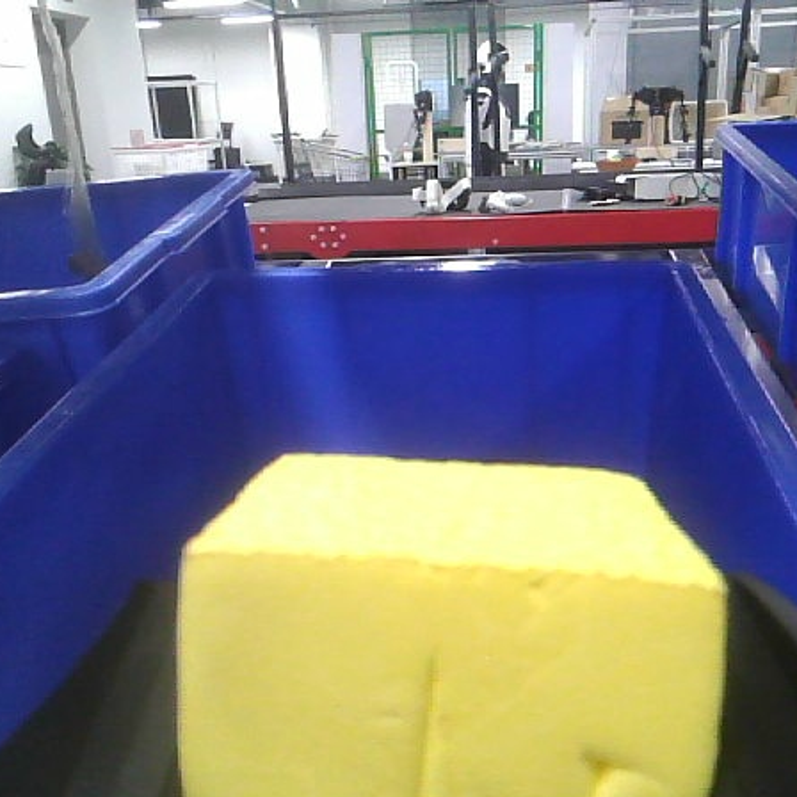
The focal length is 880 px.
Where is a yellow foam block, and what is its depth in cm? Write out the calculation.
Position in the image: (440, 657)
Opposite edges: (180, 654), (723, 654)
Span in the image = 723 - 180 = 543 px
Actual span ≈ 5.0 cm
Depth = focal length · actual span / span in the image = 880 · 5.0 / 543 = 8.1 cm
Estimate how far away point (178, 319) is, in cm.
56.0
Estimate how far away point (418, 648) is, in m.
0.079
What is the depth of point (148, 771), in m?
0.079
